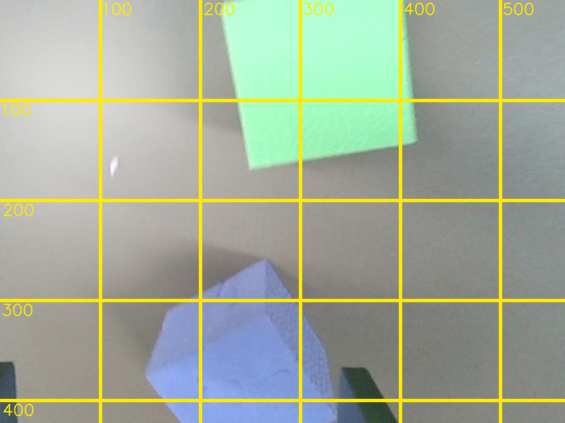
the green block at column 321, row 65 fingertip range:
122 mm
